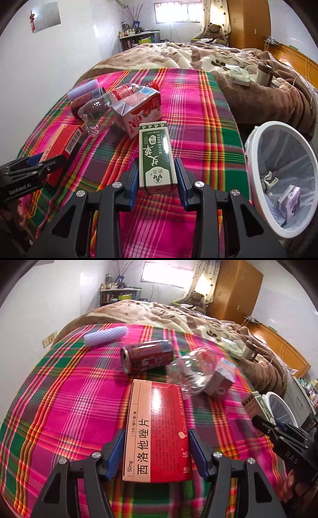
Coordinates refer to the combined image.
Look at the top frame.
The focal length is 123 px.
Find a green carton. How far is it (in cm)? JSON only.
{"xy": [156, 156], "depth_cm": 10.3}
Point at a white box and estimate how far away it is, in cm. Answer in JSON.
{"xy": [239, 77], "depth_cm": 40.2}
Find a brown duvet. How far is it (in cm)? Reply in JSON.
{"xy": [258, 99], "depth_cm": 38.0}
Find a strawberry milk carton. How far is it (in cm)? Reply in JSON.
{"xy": [139, 113], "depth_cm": 17.1}
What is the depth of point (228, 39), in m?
1.574
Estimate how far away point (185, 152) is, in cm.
16.0
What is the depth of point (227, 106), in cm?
22.4
